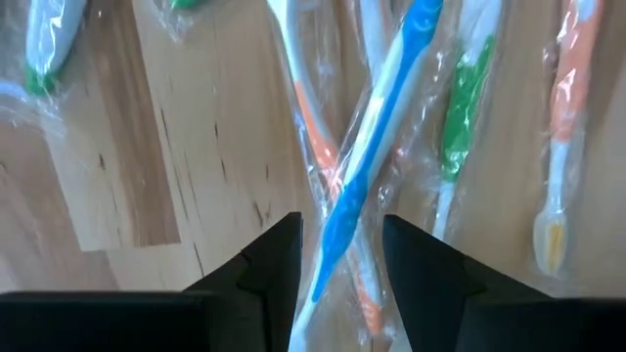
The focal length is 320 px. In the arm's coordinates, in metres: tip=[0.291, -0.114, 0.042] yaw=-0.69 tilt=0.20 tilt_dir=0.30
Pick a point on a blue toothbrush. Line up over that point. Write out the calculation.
Blue toothbrush: pixel (372, 167)
Where the gripper would land: (336, 218)
Gap right in the image ≈ 0.015 m
Gap up in the image ≈ 0.020 m
Image right, in the arm's axes = (cos(yaw), sin(yaw)) = (cos(-0.69), sin(-0.69)) = (0.771, -0.637)
Image up, in the arm's axes = (-sin(yaw), cos(yaw)) = (0.637, 0.771)
Move = gap right · image right + gap up · image up = 0.015 · (0.771, -0.637) + 0.020 · (0.637, 0.771) = (0.024, 0.006) m
Target = tip + move = (0.291, -0.114) + (0.024, 0.006) = (0.315, -0.108) m
Length of the move = √(0.024² + 0.006²) = 0.025 m
Lined up to begin with (within 0.02 m)? 0.025 ≥ 0.02, so no
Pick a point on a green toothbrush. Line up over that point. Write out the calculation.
Green toothbrush: pixel (458, 123)
Where the gripper would land: (336, 218)
Gap right in the image ≈ 0.056 m
Gap up in the image ≈ 0.037 m
Image right, in the arm's axes = (cos(yaw), sin(yaw)) = (cos(-0.69), sin(-0.69)) = (0.771, -0.637)
Image up, in the arm's axes = (-sin(yaw), cos(yaw)) = (0.637, 0.771)
Move = gap right · image right + gap up · image up = 0.056 · (0.771, -0.637) + 0.037 · (0.637, 0.771) = (0.067, -0.007) m
Target = tip + move = (0.291, -0.114) + (0.067, -0.007) = (0.358, -0.121) m
Length of the move = √(0.067² + (-0.007)²) = 0.067 m
Lined up to begin with (within 0.02 m)? 0.067 ≥ 0.02, so no
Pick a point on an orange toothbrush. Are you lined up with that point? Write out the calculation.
Orange toothbrush: pixel (312, 132)
Where the gripper would land: (336, 218)
Gap right in the image ≈ -0.009 m
Gap up in the image ≈ 0.034 m
Image right, in the arm's axes = (cos(yaw), sin(yaw)) = (cos(-0.69), sin(-0.69)) = (0.771, -0.637)
Image up, in the arm's axes = (-sin(yaw), cos(yaw)) = (0.637, 0.771)
Move = gap right · image right + gap up · image up = -0.009 · (0.771, -0.637) + 0.034 · (0.637, 0.771) = (0.015, 0.032) m
Target = tip + move = (0.291, -0.114) + (0.015, 0.032) = (0.306, -0.082) m
Length of the move = √(0.015² + 0.032²) = 0.035 m
Lined up (within 0.02 m)? 0.035 ≥ 0.02, so no
